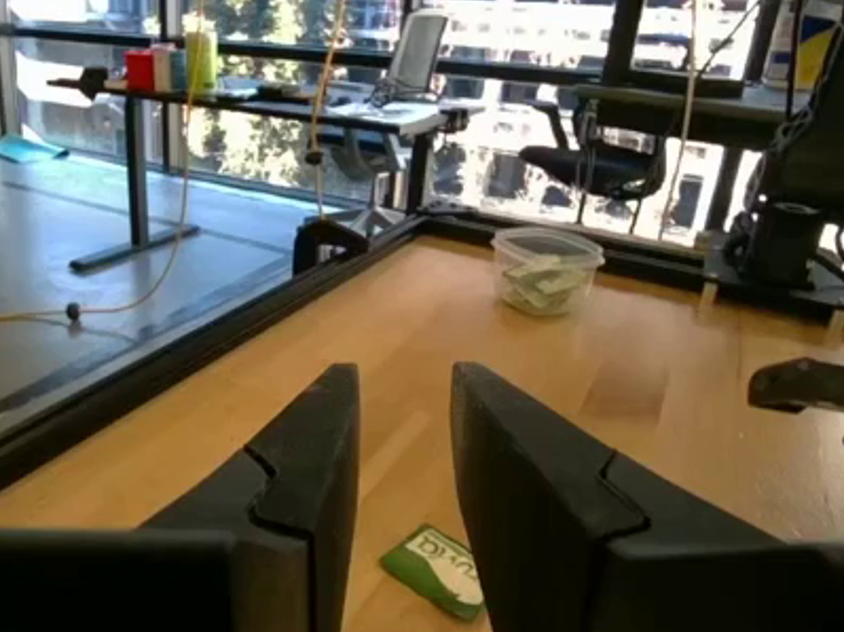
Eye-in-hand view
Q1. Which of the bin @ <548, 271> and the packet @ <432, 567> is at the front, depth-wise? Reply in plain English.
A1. It's the packet.

